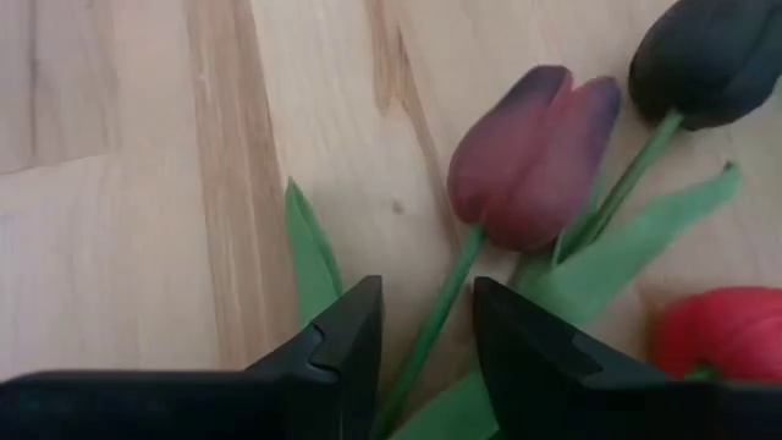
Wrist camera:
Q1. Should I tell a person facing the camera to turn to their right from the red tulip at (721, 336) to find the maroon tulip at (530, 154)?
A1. yes

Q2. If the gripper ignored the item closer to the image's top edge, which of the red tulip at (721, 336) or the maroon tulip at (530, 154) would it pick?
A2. the red tulip

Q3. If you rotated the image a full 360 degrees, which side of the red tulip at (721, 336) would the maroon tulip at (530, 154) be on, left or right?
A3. left

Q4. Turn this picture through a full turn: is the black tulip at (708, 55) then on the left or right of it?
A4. right

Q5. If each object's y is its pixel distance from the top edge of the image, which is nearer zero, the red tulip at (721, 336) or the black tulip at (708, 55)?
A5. the black tulip

